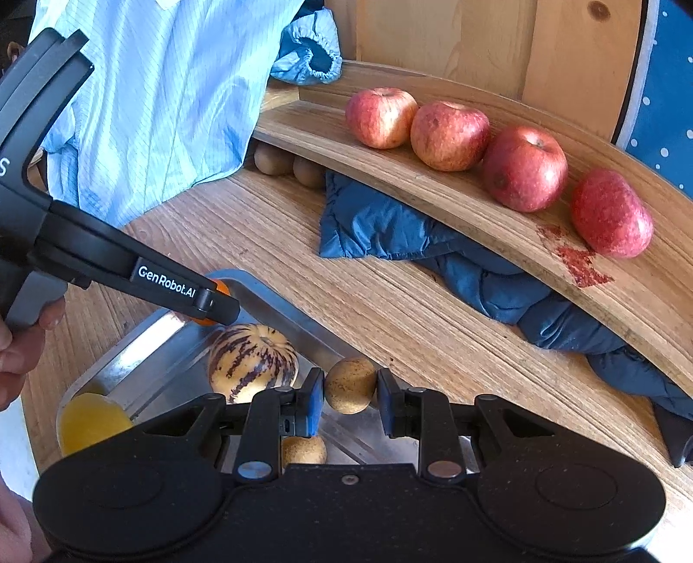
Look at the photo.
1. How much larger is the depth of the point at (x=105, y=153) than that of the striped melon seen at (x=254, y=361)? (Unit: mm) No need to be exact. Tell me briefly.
About 109 mm.
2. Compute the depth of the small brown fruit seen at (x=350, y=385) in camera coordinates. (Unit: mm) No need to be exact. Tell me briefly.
I'd estimate 132 mm.
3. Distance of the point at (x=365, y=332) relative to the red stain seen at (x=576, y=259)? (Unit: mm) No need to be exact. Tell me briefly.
It comes to 161 mm.
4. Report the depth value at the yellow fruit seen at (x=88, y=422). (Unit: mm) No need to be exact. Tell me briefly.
I'd estimate 124 mm.
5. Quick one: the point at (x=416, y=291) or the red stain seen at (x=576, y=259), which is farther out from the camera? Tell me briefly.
The point at (x=416, y=291) is the farther one.
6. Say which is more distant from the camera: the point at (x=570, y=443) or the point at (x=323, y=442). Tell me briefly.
The point at (x=323, y=442), I'd say.
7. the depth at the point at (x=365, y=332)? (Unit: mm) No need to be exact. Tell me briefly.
Its depth is about 230 mm.
